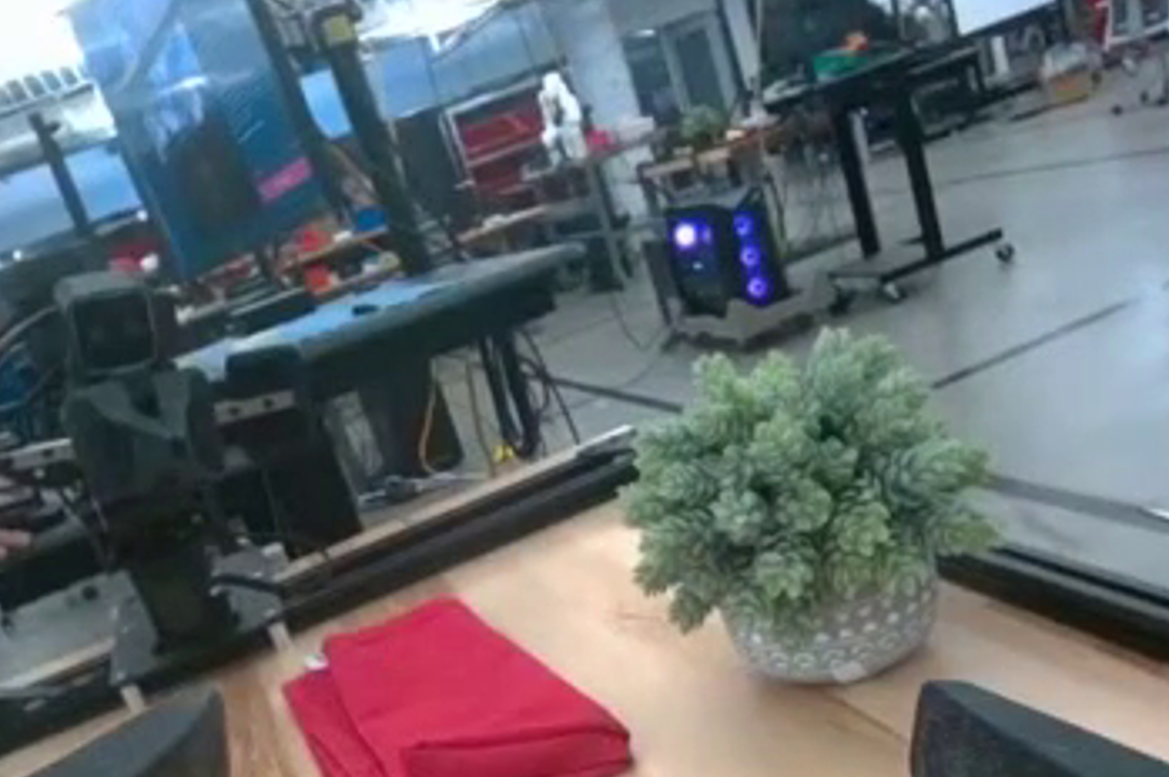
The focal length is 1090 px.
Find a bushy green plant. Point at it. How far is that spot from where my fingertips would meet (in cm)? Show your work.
Where the fingertips would meet: pixel (573, 722), depth ≈ 10.9 cm
Bushy green plant: pixel (795, 510), depth ≈ 41.1 cm
Ahead = object depth - fingertip depth = 41.1 - 10.9 = 30.2 cm
Right of the fingertips ≈ 11.3 cm
Down from the fingertips ≈ -2.9 cm
Distance = sqrt(ahead^2 + right^2 + down^2) = sqrt(30.2^2 + 11.3^2 + (-2.9)^2) = 32.4 cm
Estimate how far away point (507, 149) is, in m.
4.519
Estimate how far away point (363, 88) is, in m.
1.606
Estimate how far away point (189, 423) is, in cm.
56.1
